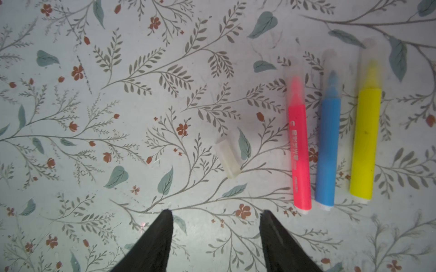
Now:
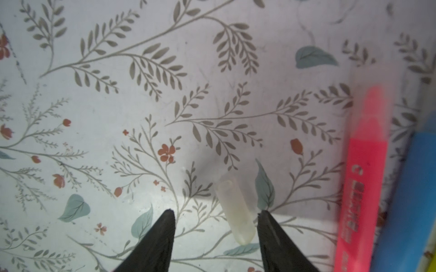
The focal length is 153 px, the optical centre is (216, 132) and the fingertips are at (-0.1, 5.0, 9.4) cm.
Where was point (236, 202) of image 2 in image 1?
[228, 157]
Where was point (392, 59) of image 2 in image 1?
[303, 64]
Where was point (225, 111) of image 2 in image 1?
[217, 99]
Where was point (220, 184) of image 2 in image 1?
[217, 146]
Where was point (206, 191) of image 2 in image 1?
[208, 152]
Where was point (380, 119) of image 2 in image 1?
[299, 93]
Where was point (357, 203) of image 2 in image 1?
[296, 144]
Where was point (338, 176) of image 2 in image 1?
[287, 132]
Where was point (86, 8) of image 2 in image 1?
[134, 48]
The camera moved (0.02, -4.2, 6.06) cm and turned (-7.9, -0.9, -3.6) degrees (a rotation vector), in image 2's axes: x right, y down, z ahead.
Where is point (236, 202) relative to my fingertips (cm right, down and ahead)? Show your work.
Match in image 1: (228, 157)
Lens distortion: small
With the camera's turn undone = (228, 157) rotated by (7.9, 0.9, 3.6) degrees = (229, 136)
Parallax in y = 136 - 202 = -66 px
Pixels from centre = 136 - 132 = 4 px
Depth = (focal length * move down - pixels from centre * move ahead) / parallax = (153 * (-4.2) - 4 * 6.06) / (-66) = (-642.6 - 24.24) / (-66) = -666.84 / (-66) = 10.1 cm
Right of the camera ≈ 1.3 cm
Down from the camera ≈ 4.4 cm
From the fingertips = (right, down, depth) - fingertips = (1.3, 4.4, 10.1) - (-0.1, 5.0, 9.4) = (1.4, -0.6, 0.7) cm
Between the fingers? maybe
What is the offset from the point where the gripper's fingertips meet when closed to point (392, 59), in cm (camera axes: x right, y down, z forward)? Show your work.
Match in image 1: (303, 64)
Lens distortion: small
With the camera's turn undone = (303, 64) rotated by (7.9, 0.9, 3.6) degrees = (318, 42)
Parallax in x = 318 - 392 = -74 px
Pixels from centre = 318 - 216 = 102 px
Depth = (focal length * move right - pixels from centre * move ahead) / parallax = (153 * 0.02 - 102 * 6.06) / (-74) = (3.06 - 618.12) / (-74) = -615.06 / (-74) = 8.3 cm
Right of the camera ≈ 9.6 cm
Down from the camera ≈ -3.7 cm
From the fingertips = (right, down, depth) - fingertips = (9.6, -3.7, 8.3) - (-0.1, 5.0, 9.4) = (9.7, -8.7, -1.1) cm
Between the fingers? no
